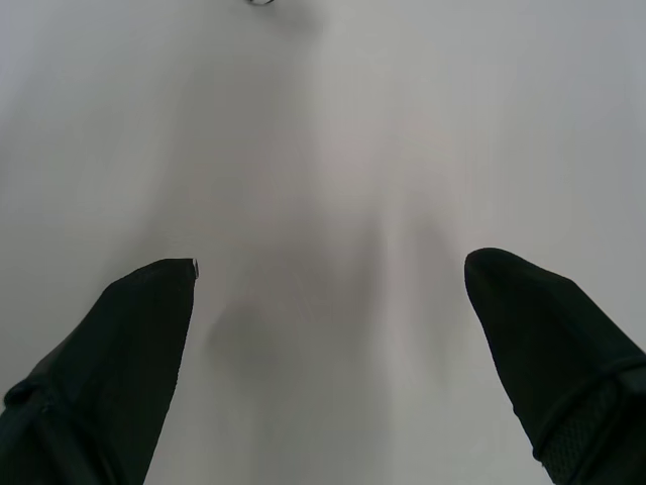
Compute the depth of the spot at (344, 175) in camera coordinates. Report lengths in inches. 5.7
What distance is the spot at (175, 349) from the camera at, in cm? 8.8
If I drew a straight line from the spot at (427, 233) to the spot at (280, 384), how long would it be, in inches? 2.8
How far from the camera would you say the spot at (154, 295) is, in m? 0.077
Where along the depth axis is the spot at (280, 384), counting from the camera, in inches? 4.4
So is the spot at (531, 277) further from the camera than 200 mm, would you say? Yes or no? No
